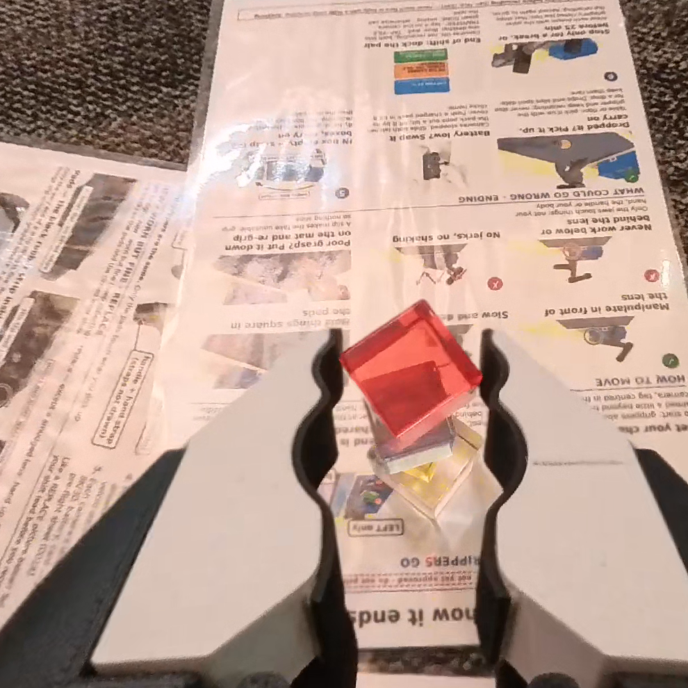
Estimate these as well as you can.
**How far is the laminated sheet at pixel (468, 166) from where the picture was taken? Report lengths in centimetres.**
Approximately 34.9 cm.

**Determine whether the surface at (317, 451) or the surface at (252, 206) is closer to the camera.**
The surface at (317, 451).

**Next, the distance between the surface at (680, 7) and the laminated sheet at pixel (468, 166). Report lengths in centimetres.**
Approximately 20.1 cm.

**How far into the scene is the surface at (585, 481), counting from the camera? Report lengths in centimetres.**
Approximately 8.1 cm.

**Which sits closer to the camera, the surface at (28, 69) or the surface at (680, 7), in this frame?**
The surface at (680, 7).

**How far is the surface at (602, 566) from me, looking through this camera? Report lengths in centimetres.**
Approximately 6.8 cm.

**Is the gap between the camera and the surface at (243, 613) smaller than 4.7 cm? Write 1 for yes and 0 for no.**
0

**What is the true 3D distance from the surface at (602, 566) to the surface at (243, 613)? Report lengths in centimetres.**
Approximately 4.6 cm.

